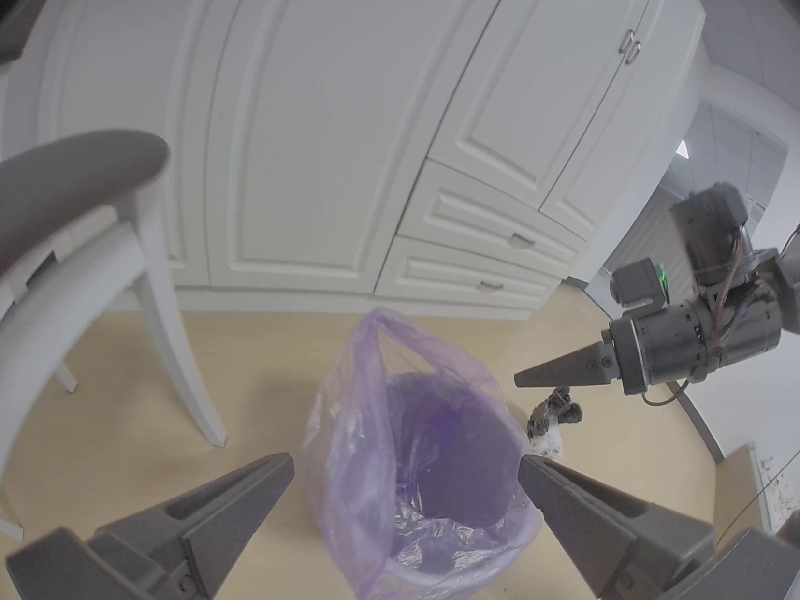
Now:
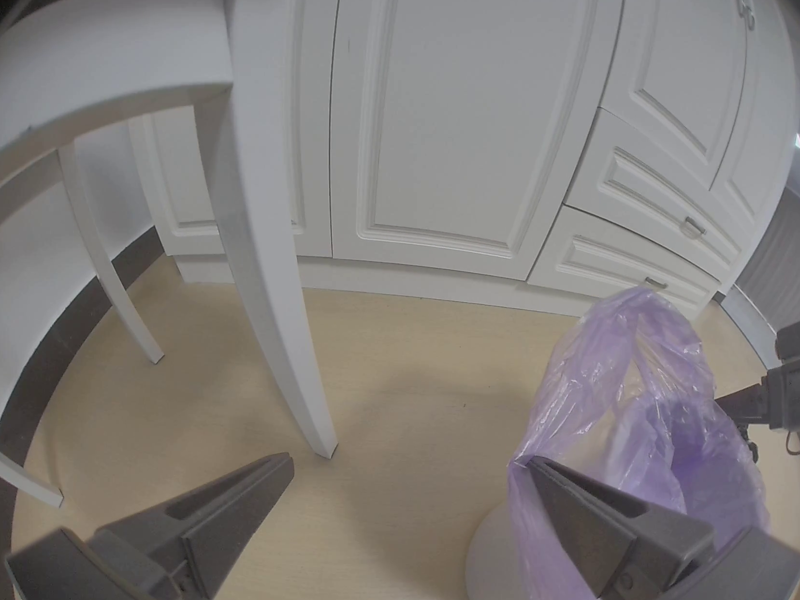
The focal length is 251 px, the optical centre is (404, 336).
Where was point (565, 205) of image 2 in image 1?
[397, 235]
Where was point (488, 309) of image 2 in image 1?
[345, 317]
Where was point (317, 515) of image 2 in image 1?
hidden
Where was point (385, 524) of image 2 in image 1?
hidden
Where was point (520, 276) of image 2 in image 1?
[367, 290]
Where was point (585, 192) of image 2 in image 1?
[413, 224]
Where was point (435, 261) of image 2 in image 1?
[295, 284]
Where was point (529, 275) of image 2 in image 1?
[375, 288]
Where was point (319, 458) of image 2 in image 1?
[214, 448]
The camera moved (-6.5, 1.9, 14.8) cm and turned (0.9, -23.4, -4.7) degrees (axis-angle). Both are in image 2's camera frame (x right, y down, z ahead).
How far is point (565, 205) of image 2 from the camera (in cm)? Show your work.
In image 1: (397, 235)
Lens distortion: too large to triangulate
Depth by eye ≈ 37.5 cm
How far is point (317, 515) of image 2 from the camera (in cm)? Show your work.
In image 1: hidden, so can't triangulate
Depth by eye ≈ 24.6 cm
